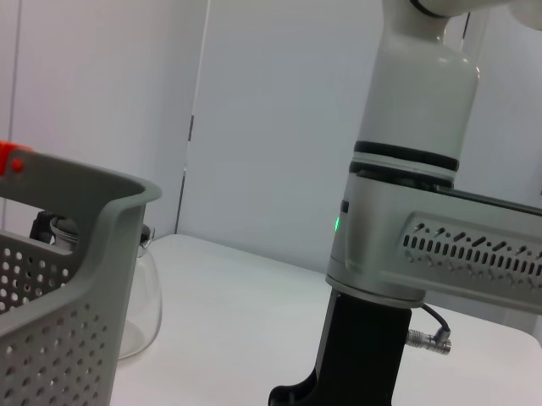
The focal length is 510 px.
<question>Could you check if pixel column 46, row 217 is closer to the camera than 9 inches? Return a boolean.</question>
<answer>false</answer>
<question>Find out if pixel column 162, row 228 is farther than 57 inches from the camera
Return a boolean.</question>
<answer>false</answer>
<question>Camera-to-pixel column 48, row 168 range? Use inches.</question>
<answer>~13.6 inches</answer>
